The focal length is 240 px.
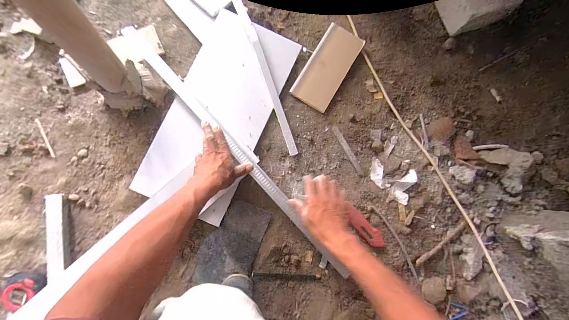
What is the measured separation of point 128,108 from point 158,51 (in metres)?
0.159

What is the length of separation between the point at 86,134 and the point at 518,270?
1072mm

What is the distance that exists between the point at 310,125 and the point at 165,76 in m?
0.365

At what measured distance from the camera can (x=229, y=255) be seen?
1.811 feet

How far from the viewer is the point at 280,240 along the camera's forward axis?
1.865 ft

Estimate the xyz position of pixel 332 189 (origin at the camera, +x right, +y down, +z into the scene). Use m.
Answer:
(0.096, 0.059, 0.481)

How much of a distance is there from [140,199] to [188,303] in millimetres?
412

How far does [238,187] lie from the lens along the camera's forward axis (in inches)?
22.20

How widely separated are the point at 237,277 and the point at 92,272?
361 mm

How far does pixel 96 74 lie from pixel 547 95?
109.3cm

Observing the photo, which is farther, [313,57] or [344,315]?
[313,57]

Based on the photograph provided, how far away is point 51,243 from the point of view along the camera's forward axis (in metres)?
0.506

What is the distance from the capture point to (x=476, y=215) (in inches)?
23.67

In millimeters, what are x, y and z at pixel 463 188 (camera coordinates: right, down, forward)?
(448, 71, 604)

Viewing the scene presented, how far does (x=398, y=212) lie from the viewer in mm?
590

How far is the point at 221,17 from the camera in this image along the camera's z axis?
605 millimetres

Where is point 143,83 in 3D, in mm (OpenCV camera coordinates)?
(-327, -179, 560)

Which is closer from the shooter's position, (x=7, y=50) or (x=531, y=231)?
(x=531, y=231)

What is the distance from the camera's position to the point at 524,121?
660mm

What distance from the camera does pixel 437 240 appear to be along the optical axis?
59.1cm
